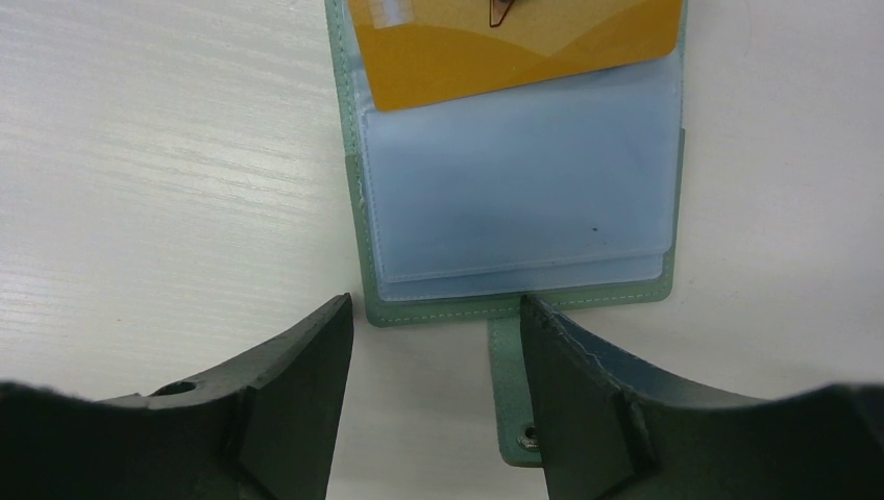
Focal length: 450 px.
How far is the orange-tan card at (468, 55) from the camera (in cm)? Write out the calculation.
Actual size ≈ 8.2 cm
Opposite edges: (362, 55), (666, 55)
Apparent size = 666 − 362 = 304 px
Distance from the camera = focal length × actual size / apparent size = 450 × 8.2 / 304 = 12.1 cm
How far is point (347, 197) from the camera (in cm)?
14.2
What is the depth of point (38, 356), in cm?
15.2
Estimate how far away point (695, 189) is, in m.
0.15
